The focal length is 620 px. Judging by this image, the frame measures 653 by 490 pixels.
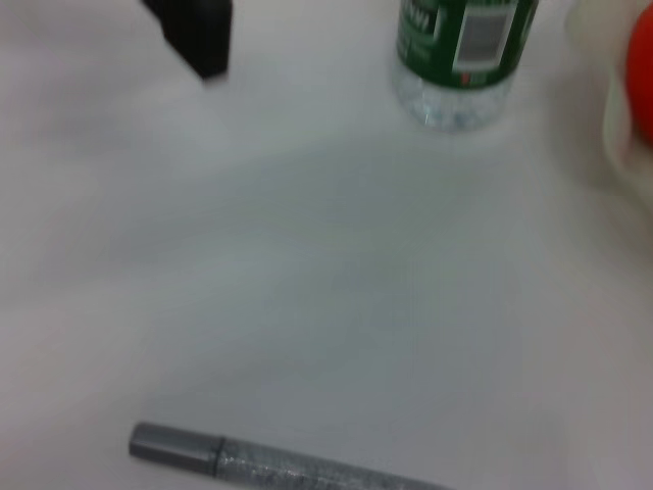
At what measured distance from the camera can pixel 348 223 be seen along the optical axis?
28.2cm

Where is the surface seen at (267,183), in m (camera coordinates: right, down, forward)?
(-0.031, -0.030, 0.294)

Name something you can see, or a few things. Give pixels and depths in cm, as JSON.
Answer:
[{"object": "counter", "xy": [337, 277], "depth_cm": 26.8}, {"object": "bottle", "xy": [459, 60], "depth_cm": 27.0}, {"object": "knife", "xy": [274, 464], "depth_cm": 21.7}]

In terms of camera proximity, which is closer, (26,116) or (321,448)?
(321,448)

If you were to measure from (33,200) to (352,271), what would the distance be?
15.1 cm

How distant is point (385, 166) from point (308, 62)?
0.081 metres

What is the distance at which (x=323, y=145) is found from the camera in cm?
30.6

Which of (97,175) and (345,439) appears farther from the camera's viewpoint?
(97,175)

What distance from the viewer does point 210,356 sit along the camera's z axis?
0.249m

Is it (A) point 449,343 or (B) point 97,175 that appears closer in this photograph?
(A) point 449,343

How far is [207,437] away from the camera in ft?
0.749

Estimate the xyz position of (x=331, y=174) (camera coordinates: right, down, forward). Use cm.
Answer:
(-0.1, -3.5, 29.7)

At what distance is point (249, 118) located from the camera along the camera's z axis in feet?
1.033

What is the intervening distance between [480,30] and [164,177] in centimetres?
15.6

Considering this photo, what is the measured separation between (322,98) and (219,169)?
68 millimetres

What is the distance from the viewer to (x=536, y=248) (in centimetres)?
27.6

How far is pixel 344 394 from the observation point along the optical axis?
241 mm

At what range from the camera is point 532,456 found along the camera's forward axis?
0.753 feet
